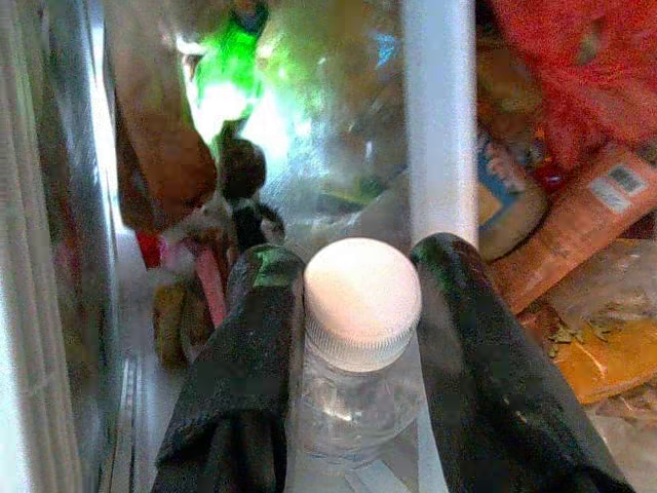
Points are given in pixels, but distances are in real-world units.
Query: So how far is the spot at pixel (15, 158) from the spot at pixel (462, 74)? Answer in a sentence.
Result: The direct distance between the spot at pixel (15, 158) and the spot at pixel (462, 74) works out to 16.6 centimetres.
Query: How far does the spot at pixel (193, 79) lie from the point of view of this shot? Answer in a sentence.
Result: The spot at pixel (193, 79) is at a depth of 39.6 centimetres.
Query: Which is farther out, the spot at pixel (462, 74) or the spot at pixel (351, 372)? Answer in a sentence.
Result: Given the spot at pixel (462, 74) and the spot at pixel (351, 372), the farther one from the lens is the spot at pixel (462, 74).
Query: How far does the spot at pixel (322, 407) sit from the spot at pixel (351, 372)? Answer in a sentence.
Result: The vector from the spot at pixel (351, 372) to the spot at pixel (322, 407) has a length of 2.1 centimetres.
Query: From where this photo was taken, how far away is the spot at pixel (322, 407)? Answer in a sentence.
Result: The depth at the spot at pixel (322, 407) is 11.5 centimetres.
